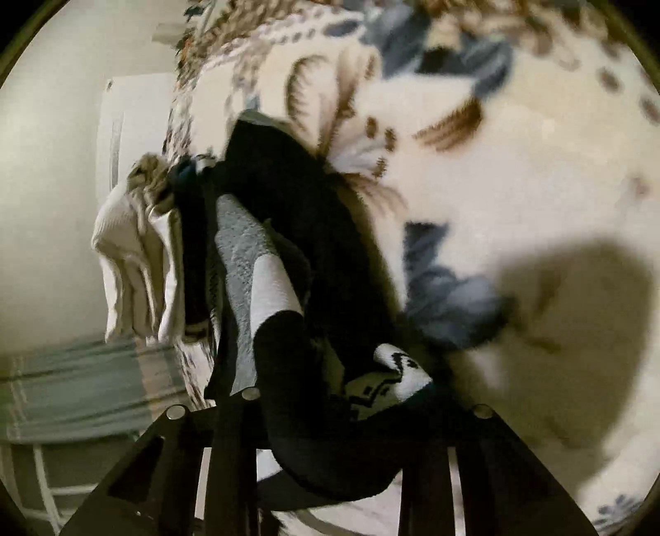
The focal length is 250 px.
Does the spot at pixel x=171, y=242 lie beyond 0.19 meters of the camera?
yes
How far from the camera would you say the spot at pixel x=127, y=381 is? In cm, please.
128.3 centimeters
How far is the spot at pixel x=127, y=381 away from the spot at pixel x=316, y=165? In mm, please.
1990 millimeters
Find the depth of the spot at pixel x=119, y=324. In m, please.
0.319 meters
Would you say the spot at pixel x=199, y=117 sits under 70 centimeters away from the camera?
yes
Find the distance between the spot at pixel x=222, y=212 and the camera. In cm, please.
15.7 centimeters
